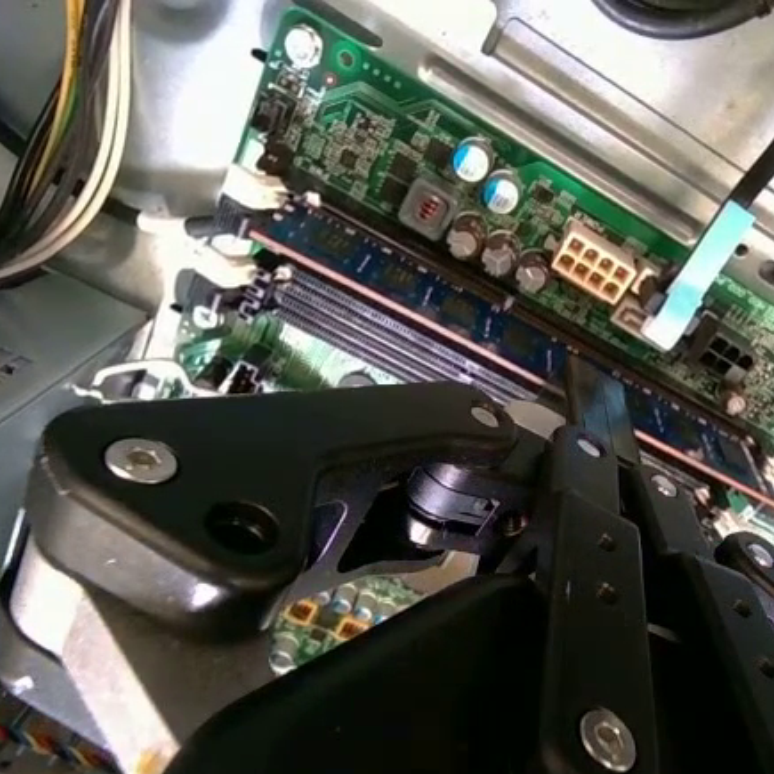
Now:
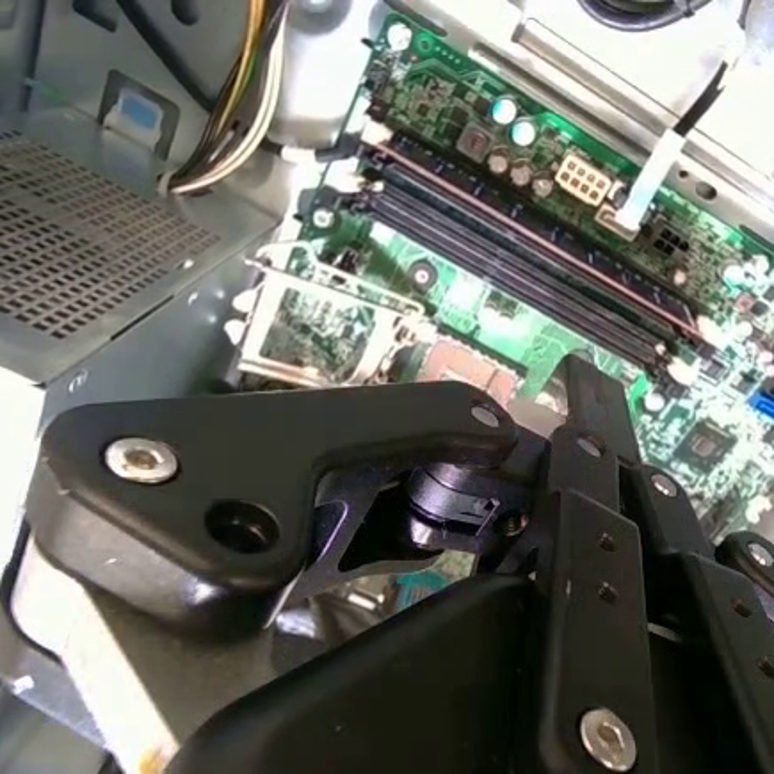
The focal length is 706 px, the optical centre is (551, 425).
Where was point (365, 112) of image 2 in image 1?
[257, 164]
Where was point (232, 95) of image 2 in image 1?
[51, 133]
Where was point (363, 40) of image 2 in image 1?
[254, 51]
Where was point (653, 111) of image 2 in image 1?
[702, 159]
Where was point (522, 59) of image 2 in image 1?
[499, 81]
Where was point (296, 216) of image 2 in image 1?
[174, 307]
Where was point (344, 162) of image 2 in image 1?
[222, 242]
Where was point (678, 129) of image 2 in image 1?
[743, 188]
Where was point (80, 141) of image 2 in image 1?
out of view
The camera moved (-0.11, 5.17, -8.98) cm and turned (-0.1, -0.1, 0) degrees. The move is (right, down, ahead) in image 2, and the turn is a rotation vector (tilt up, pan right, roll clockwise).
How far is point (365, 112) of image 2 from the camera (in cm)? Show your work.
Same point in image 1: (257, 164)
Lens distortion: small
With the camera's turn undone = (257, 164) rotated by (0.1, 0.1, 0) degrees = (258, 163)
Shift in x = 258 − 365 = -107 px
Pixels from centre = 258 − 551 = -293 px
Depth = (focal length × move right − pixels from centre × move ahead) ÷ shift = (706 × (-0.11) − (-293) × (-8.98)) ÷ (-107) = (-77.66 − 2631.14) ÷ (-107) = -2708.8 ÷ (-107) = 25.3 cm
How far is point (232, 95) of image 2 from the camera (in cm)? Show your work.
Same point in image 1: (51, 133)
Lens distortion: small
With the camera's turn undone = (51, 133) rotated by (0.1, 0.1, 0) degrees = (52, 132)
Shift in x = 52 − 232 = -180 px
Pixels from centre = 52 − 551 = -499 px
Depth = (focal length × move right − pixels from centre × move ahead) ÷ shift = (706 × (-0.11) − (-499) × (-8.98)) ÷ (-180) = (-77.66 − 4481.02) ÷ (-180) = -4558.68 ÷ (-180) = 25.3 cm
